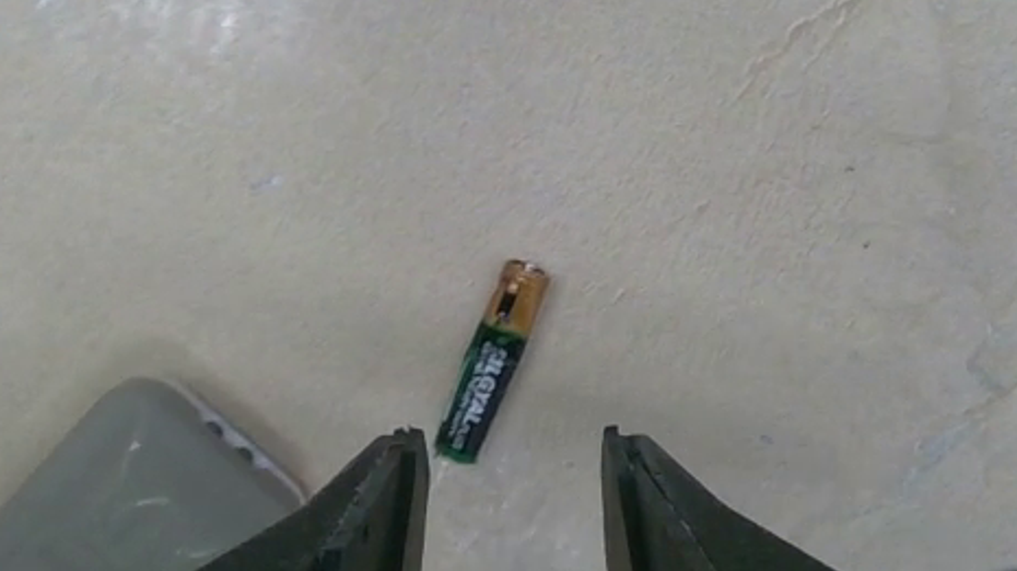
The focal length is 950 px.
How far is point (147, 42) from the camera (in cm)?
18.8
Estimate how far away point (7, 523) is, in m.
0.184
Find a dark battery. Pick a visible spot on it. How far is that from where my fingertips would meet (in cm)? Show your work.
Where the fingertips would meet: at (515, 442), depth ≈ 14.8 cm
Dark battery: at (506, 327), depth ≈ 19.0 cm
Ahead = object depth - fingertip depth = 19.0 - 14.8 = 4.2 cm
Right of the fingertips ≈ -0.2 cm
Down from the fingertips ≈ -1.6 cm
Total distance = √(ahead² + right² + down²) = √(4.2² + (-0.2)² + (-1.6)²) = 4.5 cm
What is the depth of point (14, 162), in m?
0.191
